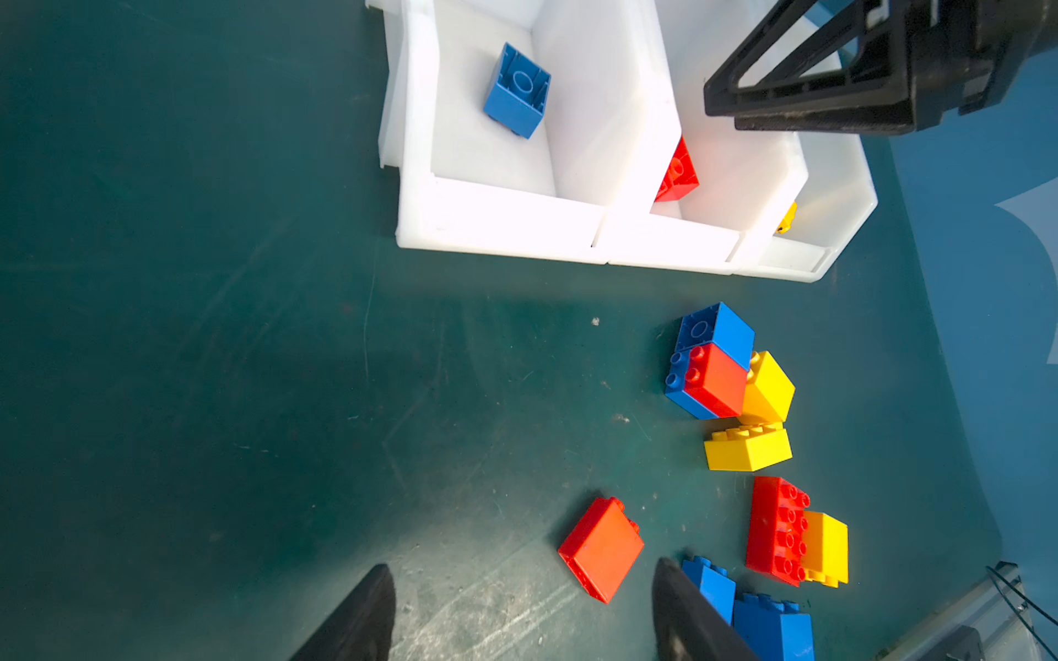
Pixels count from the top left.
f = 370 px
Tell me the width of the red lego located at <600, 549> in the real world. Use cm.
3.6 centimetres.
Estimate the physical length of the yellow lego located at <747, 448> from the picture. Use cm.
5.7 centimetres.
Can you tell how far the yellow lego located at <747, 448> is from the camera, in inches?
9.4 inches.
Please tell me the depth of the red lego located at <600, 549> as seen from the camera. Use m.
0.196 metres.
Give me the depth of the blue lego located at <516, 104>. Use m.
0.217 metres.
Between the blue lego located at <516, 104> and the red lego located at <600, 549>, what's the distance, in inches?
9.4 inches.
